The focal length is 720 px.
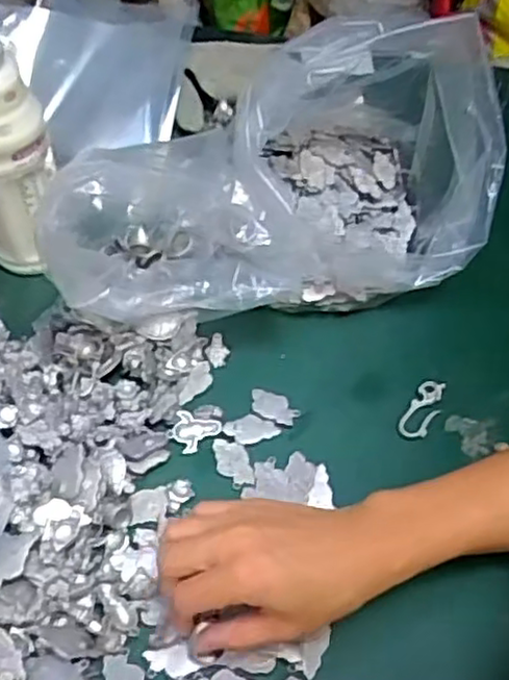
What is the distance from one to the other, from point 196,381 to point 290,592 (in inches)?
7.67

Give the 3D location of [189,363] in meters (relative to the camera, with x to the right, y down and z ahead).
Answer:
(-0.047, 0.018, 0.527)

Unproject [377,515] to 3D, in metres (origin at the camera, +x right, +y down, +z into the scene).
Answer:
(0.067, 0.096, 0.388)

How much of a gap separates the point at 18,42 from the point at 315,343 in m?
0.39

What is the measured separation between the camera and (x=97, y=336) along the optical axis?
52.9 cm

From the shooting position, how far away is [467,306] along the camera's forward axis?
0.57 m

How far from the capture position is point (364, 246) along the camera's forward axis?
56.7cm

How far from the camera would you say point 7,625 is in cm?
39.1

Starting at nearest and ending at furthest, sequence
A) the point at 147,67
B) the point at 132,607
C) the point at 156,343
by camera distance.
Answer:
the point at 132,607 → the point at 156,343 → the point at 147,67

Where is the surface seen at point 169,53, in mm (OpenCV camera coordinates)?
(-84, -281, 711)

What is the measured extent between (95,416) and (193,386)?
73 mm

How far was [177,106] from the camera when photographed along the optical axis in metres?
0.68

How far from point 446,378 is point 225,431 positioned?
16.8 cm

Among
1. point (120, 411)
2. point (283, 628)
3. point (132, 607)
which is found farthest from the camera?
point (120, 411)

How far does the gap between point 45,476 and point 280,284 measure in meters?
0.20

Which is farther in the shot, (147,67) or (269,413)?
(147,67)

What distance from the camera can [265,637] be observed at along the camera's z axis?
1.243 ft

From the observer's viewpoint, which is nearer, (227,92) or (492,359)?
(492,359)

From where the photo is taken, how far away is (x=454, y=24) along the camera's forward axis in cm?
51.1

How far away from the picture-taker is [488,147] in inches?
20.82

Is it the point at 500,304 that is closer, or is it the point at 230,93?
the point at 500,304

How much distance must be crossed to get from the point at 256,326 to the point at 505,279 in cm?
20.9

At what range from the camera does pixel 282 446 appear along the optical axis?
0.49m
